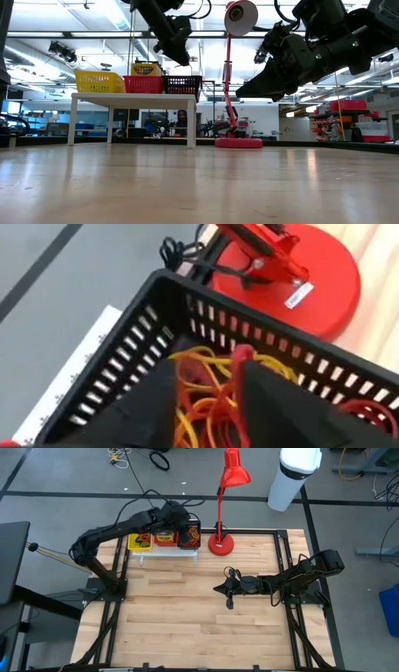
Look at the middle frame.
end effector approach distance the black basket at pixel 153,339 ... 10 centimeters
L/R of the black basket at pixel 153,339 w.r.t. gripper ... left
